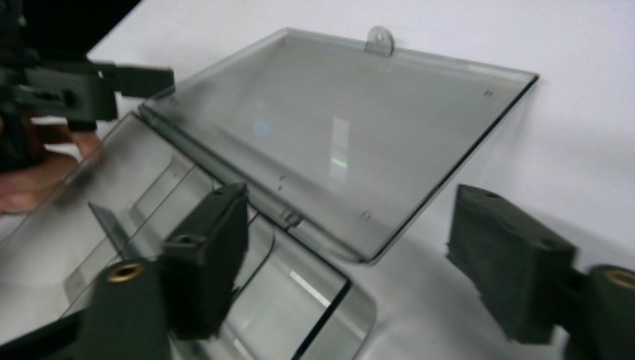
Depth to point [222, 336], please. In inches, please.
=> 5.7
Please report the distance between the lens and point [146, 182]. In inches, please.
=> 8.9
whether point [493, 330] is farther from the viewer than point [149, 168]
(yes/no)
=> no
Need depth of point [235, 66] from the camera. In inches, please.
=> 10.5
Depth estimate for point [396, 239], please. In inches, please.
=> 5.5
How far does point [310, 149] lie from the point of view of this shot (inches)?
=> 7.3
